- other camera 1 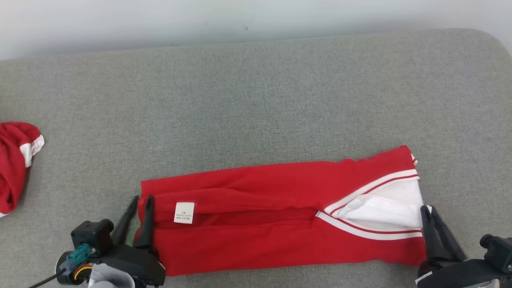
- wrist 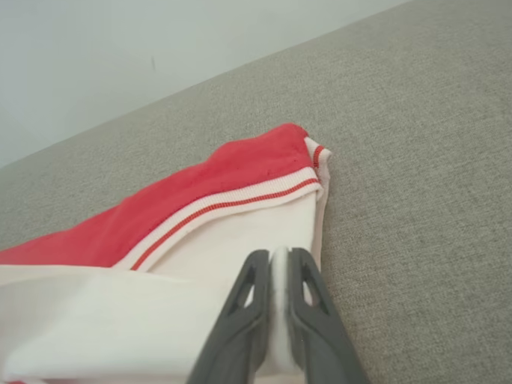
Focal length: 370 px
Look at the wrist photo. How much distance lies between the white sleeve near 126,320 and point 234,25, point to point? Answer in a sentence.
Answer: distance from the white sleeve near 126,320 to point 234,25 is roughly 496 mm
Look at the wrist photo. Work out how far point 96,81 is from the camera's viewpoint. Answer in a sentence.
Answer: Looking through the camera, point 96,81 is about 593 mm away.
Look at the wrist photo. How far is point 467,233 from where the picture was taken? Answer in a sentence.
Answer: Relative to the camera, point 467,233 sits at a depth of 139 mm.
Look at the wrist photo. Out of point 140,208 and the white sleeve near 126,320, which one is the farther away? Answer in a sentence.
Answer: Seen from the camera, of point 140,208 and the white sleeve near 126,320 the further one is point 140,208.
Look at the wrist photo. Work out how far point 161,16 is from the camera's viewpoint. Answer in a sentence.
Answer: The camera sees point 161,16 at a depth of 545 mm.
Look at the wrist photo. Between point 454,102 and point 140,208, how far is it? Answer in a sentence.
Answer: From point 140,208 to point 454,102 it is 177 mm.
